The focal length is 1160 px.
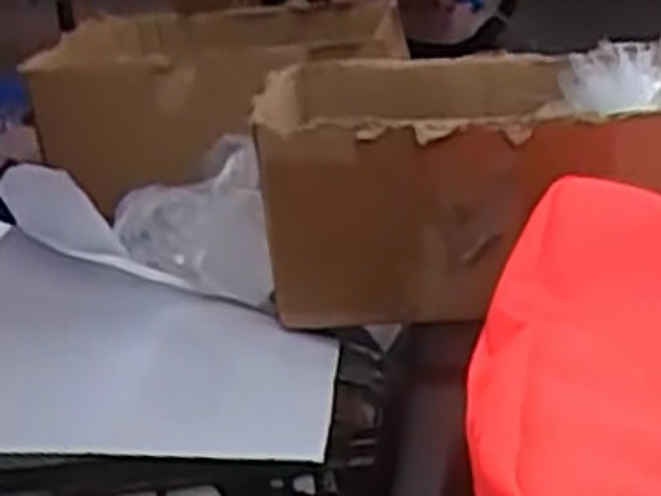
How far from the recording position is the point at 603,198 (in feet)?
2.225

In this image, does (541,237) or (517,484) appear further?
(541,237)

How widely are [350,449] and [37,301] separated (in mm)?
238

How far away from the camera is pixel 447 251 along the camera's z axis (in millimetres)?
765

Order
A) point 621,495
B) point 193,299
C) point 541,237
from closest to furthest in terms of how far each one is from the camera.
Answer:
point 621,495 < point 541,237 < point 193,299

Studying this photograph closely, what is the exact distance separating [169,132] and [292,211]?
1.520ft

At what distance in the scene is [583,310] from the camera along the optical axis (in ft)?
1.988

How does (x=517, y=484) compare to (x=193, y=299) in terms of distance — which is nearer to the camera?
(x=517, y=484)

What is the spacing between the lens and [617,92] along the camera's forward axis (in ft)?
2.948

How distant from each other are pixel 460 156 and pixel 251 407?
0.695 ft

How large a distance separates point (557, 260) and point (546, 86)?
0.297 m

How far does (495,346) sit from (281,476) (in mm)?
231

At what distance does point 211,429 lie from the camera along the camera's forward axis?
30.10 inches

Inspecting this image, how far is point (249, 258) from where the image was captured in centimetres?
100.9

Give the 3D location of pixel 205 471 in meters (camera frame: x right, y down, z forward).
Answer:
(-0.079, 0.145, 0.772)

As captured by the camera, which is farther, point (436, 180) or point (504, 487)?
point (436, 180)

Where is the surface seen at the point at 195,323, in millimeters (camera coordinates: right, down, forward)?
(-89, 51, 812)

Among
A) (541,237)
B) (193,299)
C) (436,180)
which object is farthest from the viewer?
(193,299)

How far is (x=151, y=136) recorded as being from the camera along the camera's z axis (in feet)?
4.083

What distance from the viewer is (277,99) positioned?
871 millimetres

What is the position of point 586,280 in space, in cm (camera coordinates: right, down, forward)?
(14.0, 1.7, 62.7)

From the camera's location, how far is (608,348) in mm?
558

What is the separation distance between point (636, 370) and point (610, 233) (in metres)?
0.133
